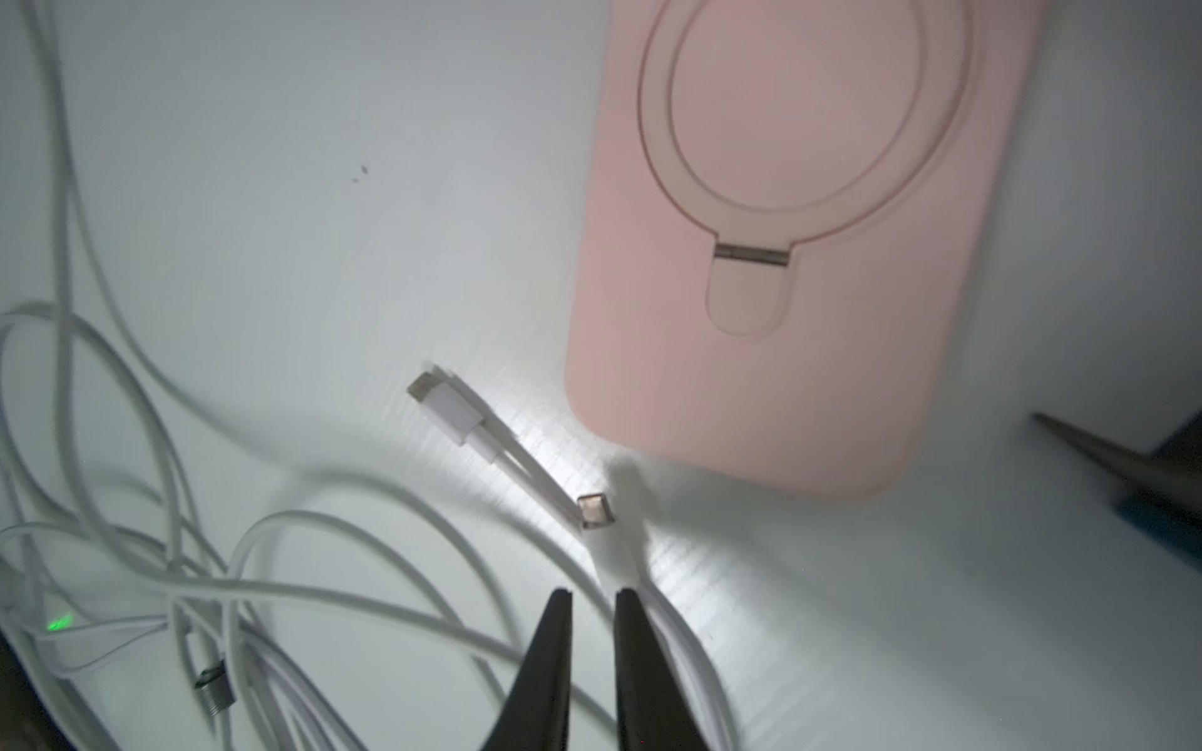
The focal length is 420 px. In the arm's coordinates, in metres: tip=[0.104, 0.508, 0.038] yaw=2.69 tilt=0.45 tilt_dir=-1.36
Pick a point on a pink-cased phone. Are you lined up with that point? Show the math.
Pink-cased phone: pixel (803, 129)
Going straight down, the gripper lands at: (617, 556)
Gap right in the picture: about 0.039 m
Gap up in the picture: about 0.096 m
Picture right, in the arm's axes = (cos(yaw), sin(yaw)) = (cos(2.69), sin(2.69)) = (-0.900, 0.436)
Picture up, in the arm's axes = (-sin(yaw), cos(yaw)) = (-0.436, -0.900)
Move = gap right * picture right + gap up * picture up = 0.039 * (-0.900, 0.436) + 0.096 * (-0.436, -0.900) = (-0.077, -0.069) m
Goal = tip + move = (0.104, 0.508) + (-0.077, -0.069) = (0.027, 0.439) m
Distance to move = sqrt((-0.077)^2 + (-0.069)^2) = 0.103 m
Lined up (within 0.02 m)? 0.103 >= 0.02, so no
